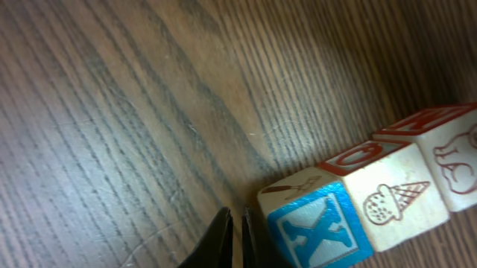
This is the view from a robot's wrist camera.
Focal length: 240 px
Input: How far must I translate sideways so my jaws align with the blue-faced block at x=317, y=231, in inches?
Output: 1.1 inches right
